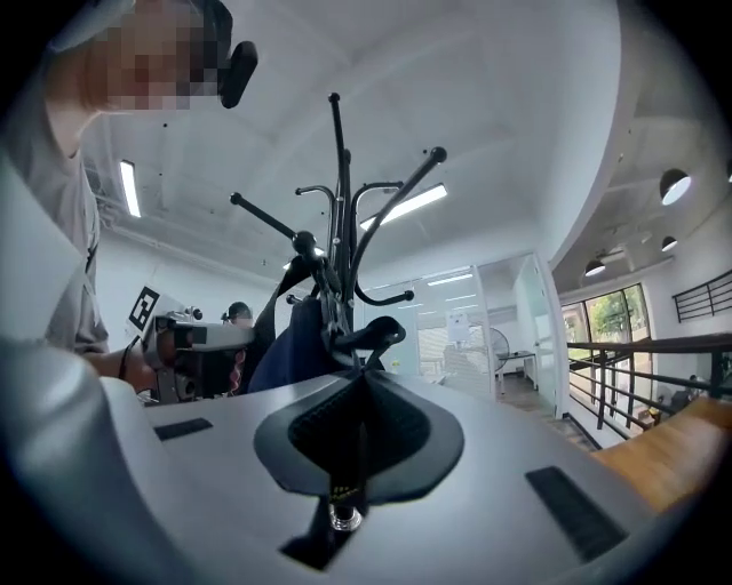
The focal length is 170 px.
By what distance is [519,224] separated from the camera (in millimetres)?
2009

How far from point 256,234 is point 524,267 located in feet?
17.060

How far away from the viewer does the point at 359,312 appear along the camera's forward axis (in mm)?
3544

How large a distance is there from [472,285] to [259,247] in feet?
15.424

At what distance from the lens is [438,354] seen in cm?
239.8

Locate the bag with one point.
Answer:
[292, 343]

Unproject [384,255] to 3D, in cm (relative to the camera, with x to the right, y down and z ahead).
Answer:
(39.4, -67.1, 349.0)

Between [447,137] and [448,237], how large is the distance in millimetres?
1539

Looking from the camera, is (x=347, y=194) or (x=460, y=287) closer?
(x=347, y=194)

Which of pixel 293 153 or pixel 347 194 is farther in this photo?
pixel 293 153

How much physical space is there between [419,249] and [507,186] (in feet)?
5.975

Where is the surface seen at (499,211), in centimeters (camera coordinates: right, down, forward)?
(212.4, -121.3, 222.1)

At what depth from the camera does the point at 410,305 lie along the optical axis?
9.538ft

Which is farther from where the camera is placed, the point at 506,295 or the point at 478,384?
the point at 506,295

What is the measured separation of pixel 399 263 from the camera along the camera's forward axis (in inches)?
128.23

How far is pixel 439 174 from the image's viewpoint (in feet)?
7.056

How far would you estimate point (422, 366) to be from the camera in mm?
2489

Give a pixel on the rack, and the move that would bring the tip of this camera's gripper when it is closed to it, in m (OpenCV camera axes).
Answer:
(341, 206), offset (-0.037, -0.204, 0.193)

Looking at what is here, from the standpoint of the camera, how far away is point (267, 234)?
3576 mm
